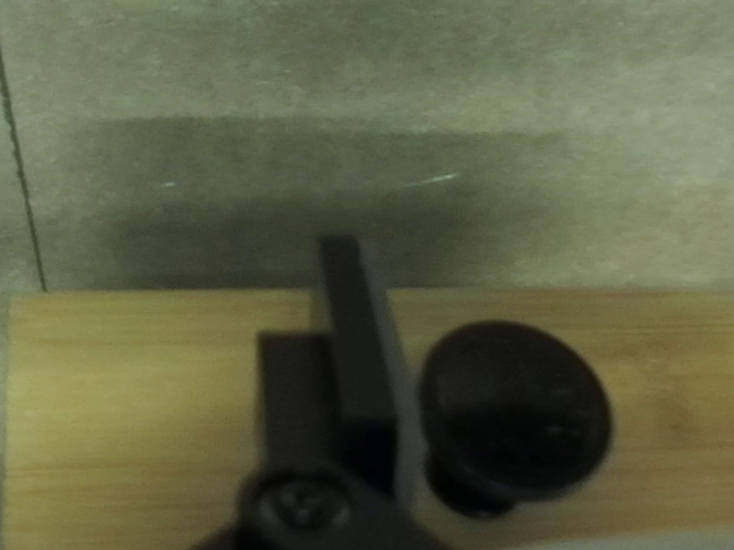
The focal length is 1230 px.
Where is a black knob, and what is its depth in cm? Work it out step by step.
Pixel: (520, 411)
Endpoints: (506, 321), (524, 502)
Span in pixels = √((524 - 506)² + (502 - 321)²) = 182 px
True span ≈ 2.9 cm
Distance from the camera = focal length · true span / span in pixels = 1230 · 2.9 / 182 = 19.6 cm
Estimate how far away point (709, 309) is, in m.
0.236
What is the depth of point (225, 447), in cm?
20.7
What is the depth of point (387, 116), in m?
0.313
